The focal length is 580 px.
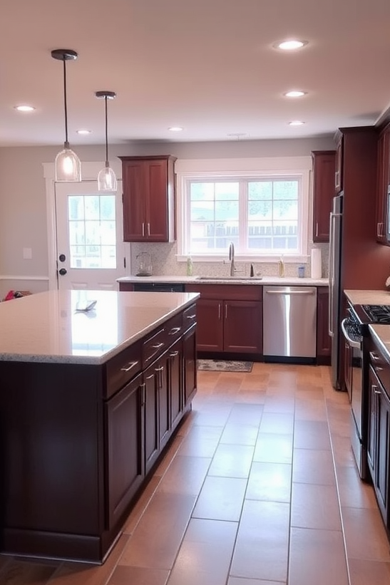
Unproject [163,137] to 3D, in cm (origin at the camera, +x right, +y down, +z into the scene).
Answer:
(-34, -168, 626)

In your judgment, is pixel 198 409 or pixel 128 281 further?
pixel 128 281

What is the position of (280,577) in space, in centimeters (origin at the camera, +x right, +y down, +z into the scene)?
(35, 116, 234)

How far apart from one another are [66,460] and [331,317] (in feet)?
10.6

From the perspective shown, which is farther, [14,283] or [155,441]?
[14,283]

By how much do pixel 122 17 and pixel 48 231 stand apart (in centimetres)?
449

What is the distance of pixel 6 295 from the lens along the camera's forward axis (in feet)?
22.7

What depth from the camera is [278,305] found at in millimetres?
5970

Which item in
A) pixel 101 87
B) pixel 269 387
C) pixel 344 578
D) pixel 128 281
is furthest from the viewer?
pixel 128 281

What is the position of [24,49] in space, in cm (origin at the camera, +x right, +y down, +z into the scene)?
(-92, -131, 312)

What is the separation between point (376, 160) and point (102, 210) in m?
3.22

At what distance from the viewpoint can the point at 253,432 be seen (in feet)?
13.2

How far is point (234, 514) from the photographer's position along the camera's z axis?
2.88 metres

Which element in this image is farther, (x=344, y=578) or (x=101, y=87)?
(x=101, y=87)

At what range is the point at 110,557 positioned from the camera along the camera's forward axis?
2.49 metres

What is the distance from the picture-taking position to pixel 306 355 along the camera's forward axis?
5.99 metres

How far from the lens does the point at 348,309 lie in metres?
4.57

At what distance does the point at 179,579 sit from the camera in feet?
7.66

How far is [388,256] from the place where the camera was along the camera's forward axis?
4770 mm

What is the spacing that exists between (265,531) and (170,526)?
0.45 m

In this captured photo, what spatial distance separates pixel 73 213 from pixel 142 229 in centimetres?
97

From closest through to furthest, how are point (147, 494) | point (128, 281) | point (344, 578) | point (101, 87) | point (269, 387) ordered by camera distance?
point (344, 578), point (147, 494), point (101, 87), point (269, 387), point (128, 281)

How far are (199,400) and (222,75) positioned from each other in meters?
2.56
